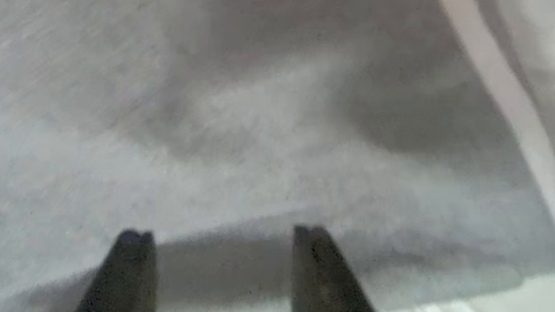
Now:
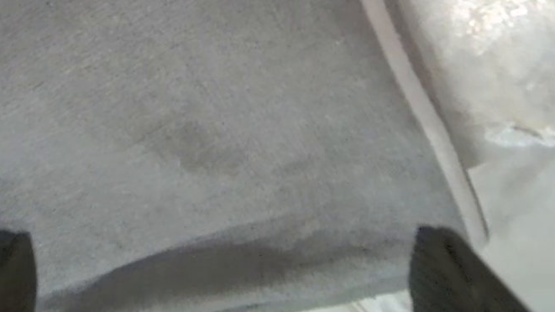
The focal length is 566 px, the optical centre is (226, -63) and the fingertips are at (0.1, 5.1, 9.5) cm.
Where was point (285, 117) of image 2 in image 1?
[302, 89]
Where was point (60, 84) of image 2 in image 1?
out of view
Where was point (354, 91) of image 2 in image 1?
[399, 57]
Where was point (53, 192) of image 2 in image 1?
[22, 179]
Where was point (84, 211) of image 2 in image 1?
[60, 201]
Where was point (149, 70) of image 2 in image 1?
[114, 38]
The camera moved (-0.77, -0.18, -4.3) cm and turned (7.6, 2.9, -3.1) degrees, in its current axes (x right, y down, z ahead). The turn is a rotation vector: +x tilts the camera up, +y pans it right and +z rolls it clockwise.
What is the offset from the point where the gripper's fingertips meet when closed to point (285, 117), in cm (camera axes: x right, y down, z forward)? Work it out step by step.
In image 1: (302, 89)
Lens distortion: small, but non-square pixels can throw off triangulation
Depth by eye ~ 15.8 cm
Right of the camera ~ 1.7 cm
Down from the camera ~ 4.7 cm
Offset = (right, down, depth) - fingertips = (1.7, 4.7, 15.8) - (0.1, 5.1, 9.5) = (1.6, -0.4, 6.3) cm
Between the fingers? no
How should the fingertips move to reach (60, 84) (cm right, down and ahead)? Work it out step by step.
In image 1: out of view, so can't triangulate
Depth by eye ~ 15.5 cm
Right of the camera ~ -4.6 cm
Down from the camera ~ 3.7 cm
Offset = (right, down, depth) - fingertips = (-4.6, 3.7, 15.5) - (0.1, 5.1, 9.5) = (-4.7, -1.4, 6.0) cm
Between the fingers? no
